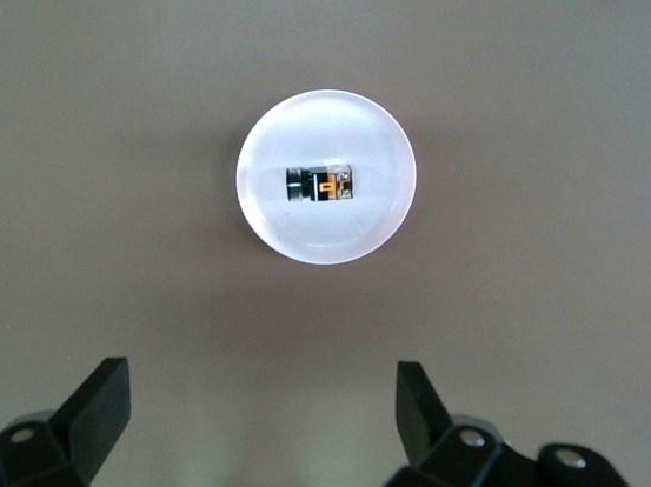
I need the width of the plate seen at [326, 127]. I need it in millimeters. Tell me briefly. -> From the image, the width of the plate seen at [326, 127] is estimated at 185 millimeters.
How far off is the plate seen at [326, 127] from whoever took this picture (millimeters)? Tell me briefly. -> In camera coordinates, the plate seen at [326, 127] has a depth of 469 millimeters.
